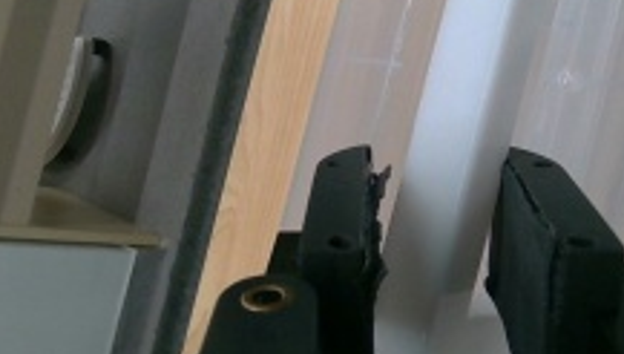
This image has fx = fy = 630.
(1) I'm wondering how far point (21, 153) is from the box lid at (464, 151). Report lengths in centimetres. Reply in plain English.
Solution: From the box lid at (464, 151) to point (21, 153) it is 139.2 cm.
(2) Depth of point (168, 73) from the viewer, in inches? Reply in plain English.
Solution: Point (168, 73) lies at roughly 66.0 in from the camera.
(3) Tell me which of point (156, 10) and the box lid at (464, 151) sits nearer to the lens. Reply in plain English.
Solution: In the comparison between point (156, 10) and the box lid at (464, 151), the closer to the camera is the box lid at (464, 151).
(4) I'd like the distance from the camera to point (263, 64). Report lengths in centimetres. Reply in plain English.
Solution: Measured from the camera, point (263, 64) is 49.7 cm away.
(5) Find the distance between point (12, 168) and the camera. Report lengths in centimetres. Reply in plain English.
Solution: The camera is separated from point (12, 168) by 133.5 cm.
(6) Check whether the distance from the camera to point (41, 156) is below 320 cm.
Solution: yep
